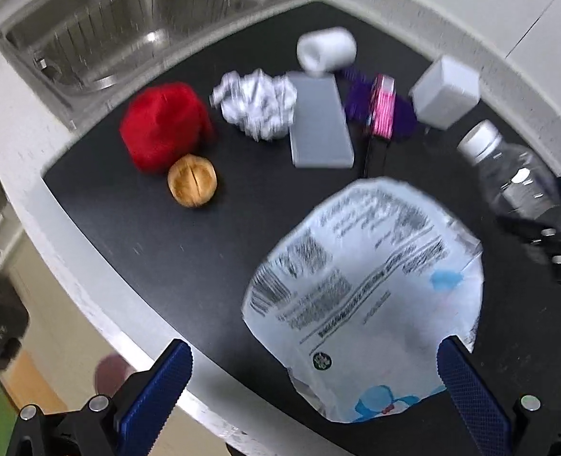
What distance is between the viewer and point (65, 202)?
20.1cm

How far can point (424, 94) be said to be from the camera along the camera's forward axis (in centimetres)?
25.0

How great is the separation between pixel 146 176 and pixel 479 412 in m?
0.248

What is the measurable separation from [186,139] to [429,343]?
0.678 feet

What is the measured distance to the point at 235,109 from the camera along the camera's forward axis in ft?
0.684

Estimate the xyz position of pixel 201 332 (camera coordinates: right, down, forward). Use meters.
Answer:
(-0.053, 0.066, 0.178)

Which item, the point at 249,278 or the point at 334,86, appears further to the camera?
the point at 334,86

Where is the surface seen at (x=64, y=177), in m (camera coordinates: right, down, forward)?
(-0.194, -0.050, 0.209)

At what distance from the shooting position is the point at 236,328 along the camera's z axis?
18.2 cm

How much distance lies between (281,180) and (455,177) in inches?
6.78

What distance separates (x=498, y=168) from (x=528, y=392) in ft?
0.723

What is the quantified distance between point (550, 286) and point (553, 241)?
15.8cm

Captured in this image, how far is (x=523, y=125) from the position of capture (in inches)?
12.68

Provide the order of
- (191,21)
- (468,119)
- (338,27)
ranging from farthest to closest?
(191,21) → (338,27) → (468,119)

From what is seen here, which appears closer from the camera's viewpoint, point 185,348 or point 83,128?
point 185,348

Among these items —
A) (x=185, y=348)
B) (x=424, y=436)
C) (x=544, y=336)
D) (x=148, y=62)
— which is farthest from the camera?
(x=148, y=62)

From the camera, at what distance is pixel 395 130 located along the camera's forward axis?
0.844ft

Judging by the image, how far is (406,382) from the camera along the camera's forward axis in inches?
4.84

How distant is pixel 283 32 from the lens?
31.0 centimetres

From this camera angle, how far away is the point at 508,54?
0.278m

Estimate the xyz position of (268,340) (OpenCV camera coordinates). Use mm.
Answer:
(-7, 56, 140)

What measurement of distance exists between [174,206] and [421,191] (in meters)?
0.205

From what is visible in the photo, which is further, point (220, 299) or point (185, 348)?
point (220, 299)
